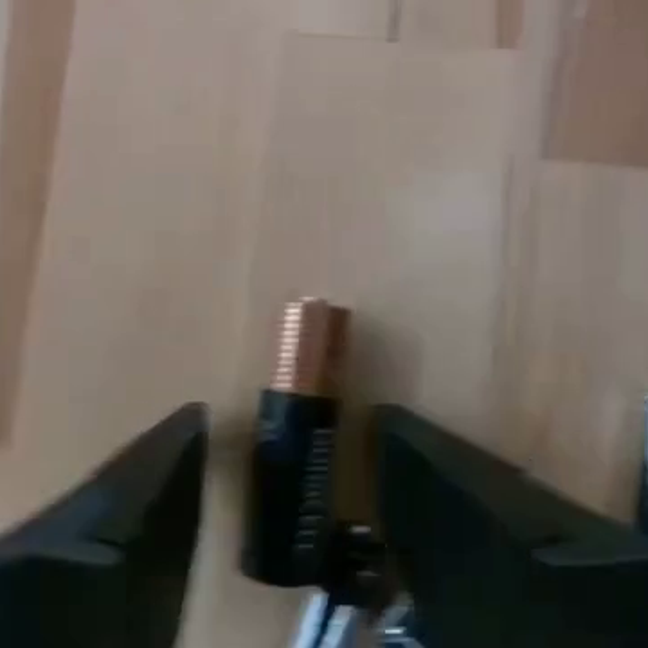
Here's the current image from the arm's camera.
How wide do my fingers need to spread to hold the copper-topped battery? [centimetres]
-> 1.1 cm
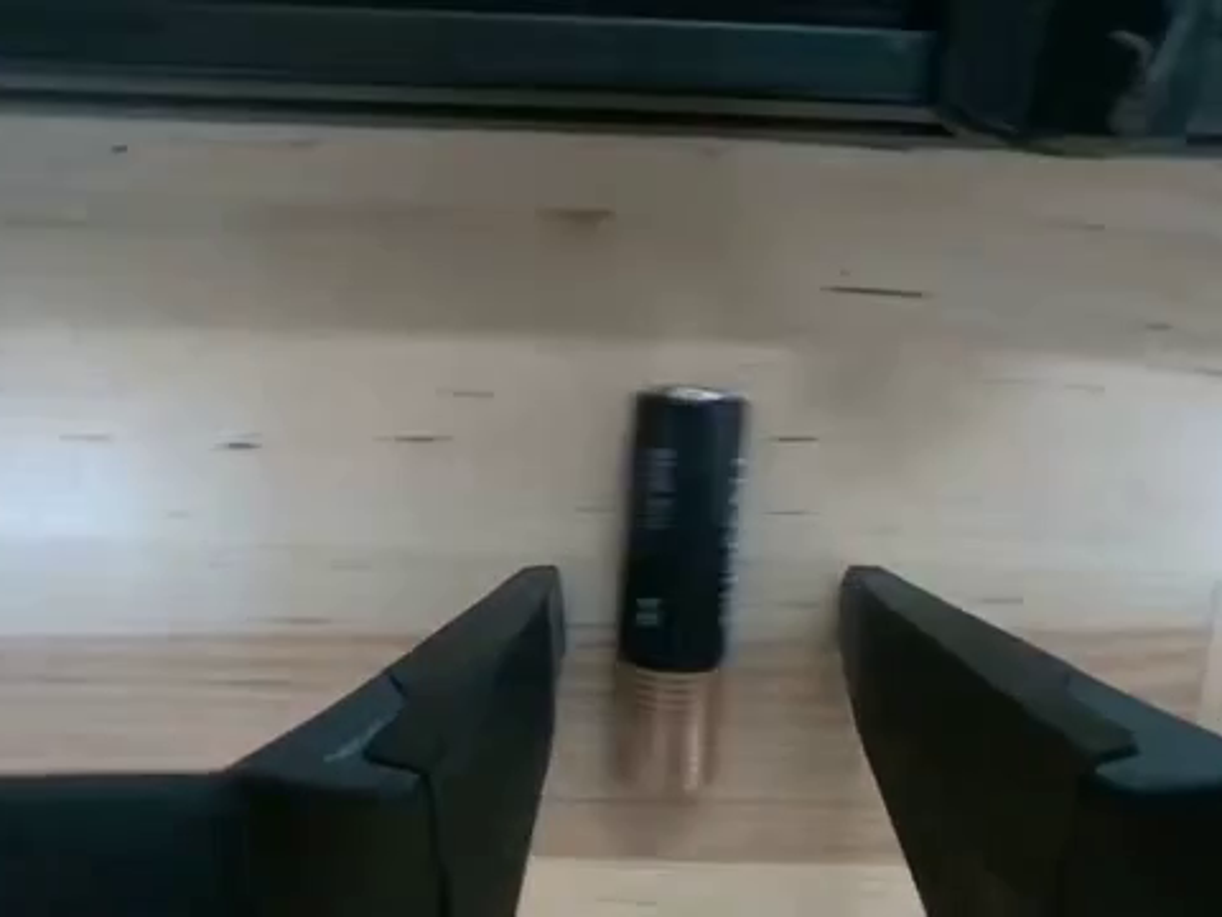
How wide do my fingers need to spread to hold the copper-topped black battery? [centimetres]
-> 1.3 cm
